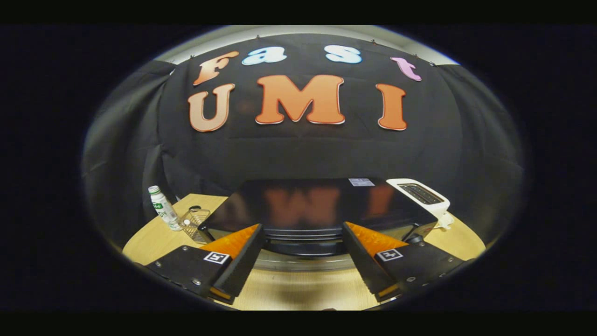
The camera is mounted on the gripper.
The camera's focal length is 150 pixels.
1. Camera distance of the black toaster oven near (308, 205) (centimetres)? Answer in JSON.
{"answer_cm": 24.1}
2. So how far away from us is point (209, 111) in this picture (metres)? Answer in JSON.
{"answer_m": 0.583}
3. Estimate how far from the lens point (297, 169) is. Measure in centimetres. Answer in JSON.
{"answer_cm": 64.7}
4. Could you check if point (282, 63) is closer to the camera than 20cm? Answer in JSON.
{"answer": false}
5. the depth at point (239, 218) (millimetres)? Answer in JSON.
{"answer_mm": 201}
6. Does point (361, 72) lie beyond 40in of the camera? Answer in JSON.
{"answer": false}
